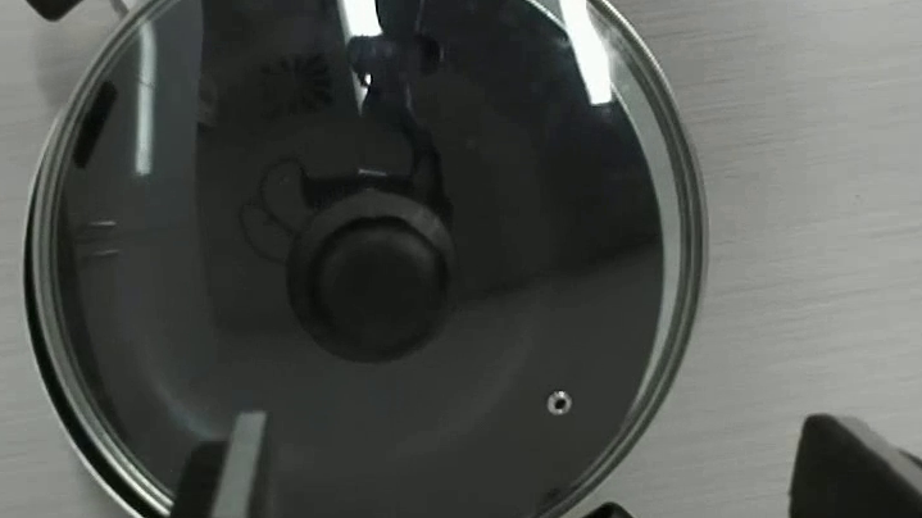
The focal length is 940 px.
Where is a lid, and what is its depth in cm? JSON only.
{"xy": [369, 201], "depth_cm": 30.7}
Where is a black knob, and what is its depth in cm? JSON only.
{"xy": [369, 263], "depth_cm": 29.6}
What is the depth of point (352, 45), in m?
0.34
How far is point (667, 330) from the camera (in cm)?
35.8
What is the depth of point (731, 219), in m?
0.47
